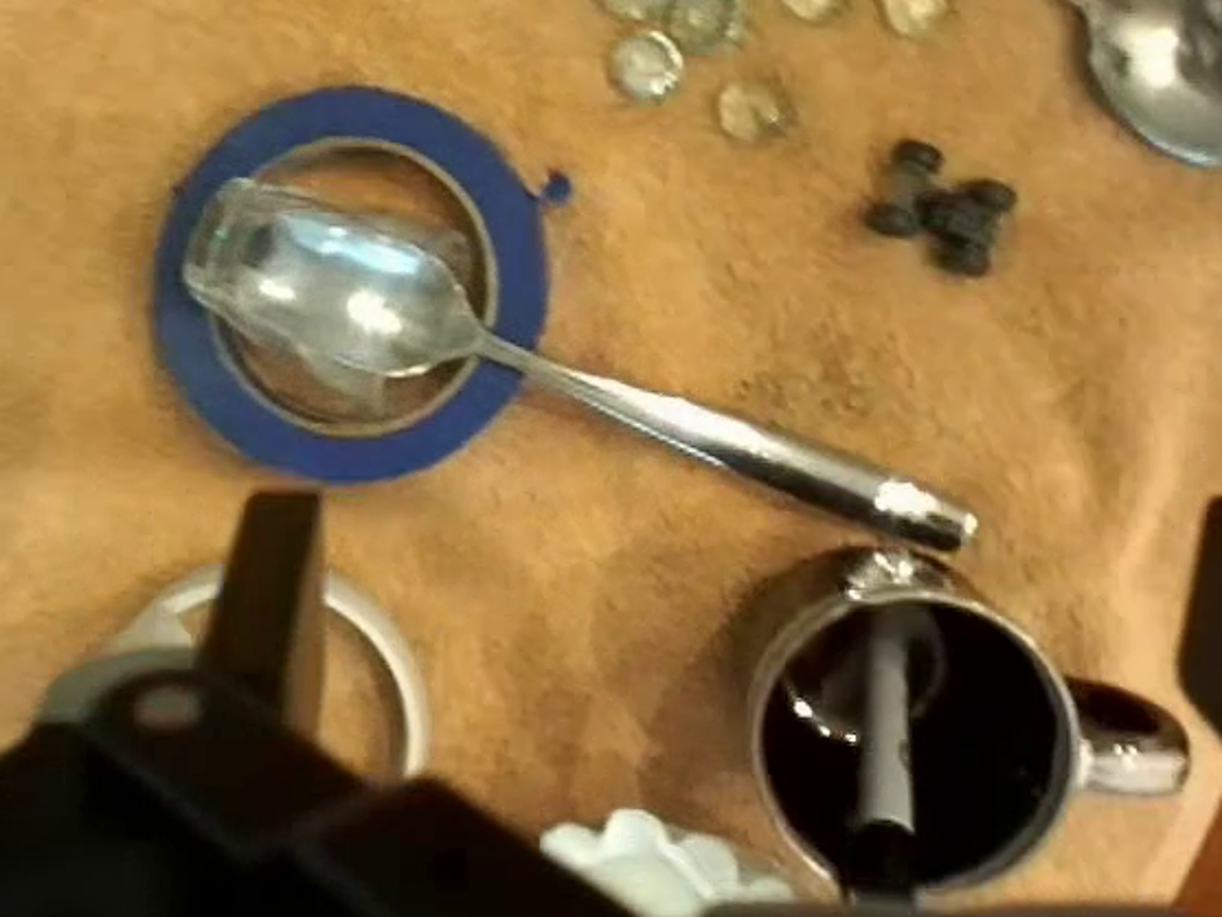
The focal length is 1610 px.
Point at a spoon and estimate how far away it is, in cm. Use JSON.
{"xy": [303, 268], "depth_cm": 40.8}
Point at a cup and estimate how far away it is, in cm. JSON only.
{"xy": [1034, 736], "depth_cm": 38.0}
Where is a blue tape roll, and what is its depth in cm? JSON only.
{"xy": [352, 115], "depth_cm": 43.2}
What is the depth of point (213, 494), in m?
0.47
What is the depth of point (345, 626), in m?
0.47
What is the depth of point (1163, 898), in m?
0.45
